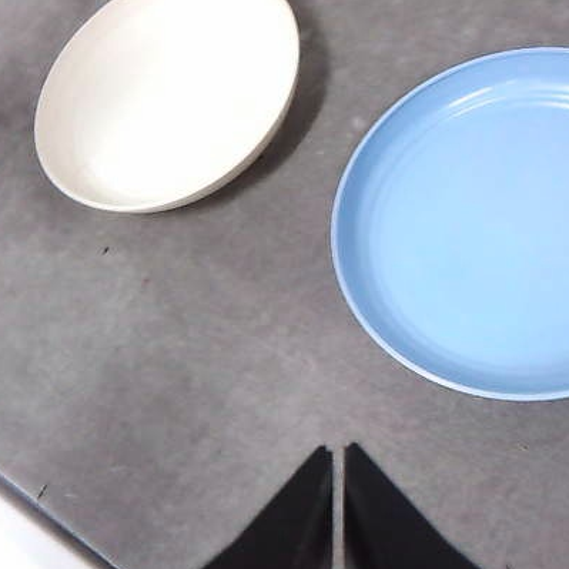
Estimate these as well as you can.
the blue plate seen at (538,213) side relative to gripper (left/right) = right
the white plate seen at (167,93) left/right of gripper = left
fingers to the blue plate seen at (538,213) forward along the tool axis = 23.9 cm
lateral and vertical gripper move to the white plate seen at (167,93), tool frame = left: 12.1 cm / up: 5.1 cm
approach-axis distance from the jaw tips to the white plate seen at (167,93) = 38.7 cm
